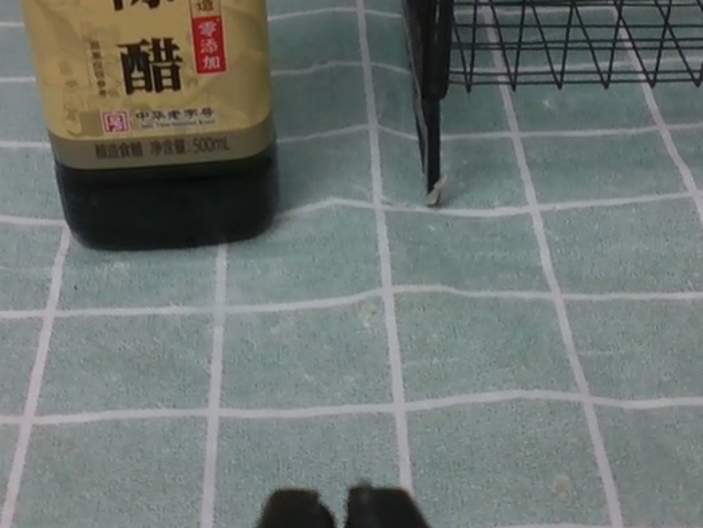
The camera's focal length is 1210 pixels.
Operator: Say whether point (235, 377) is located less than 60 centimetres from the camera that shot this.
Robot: Yes
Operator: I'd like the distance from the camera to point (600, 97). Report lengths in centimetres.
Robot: Point (600, 97) sits about 43.1 centimetres away.
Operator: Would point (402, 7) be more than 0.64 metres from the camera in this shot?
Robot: No
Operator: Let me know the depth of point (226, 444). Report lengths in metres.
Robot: About 0.304 metres from the camera.
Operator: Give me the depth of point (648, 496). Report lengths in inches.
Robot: 11.6 inches from the camera.
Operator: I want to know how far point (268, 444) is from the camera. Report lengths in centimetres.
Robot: It's 30.5 centimetres away.
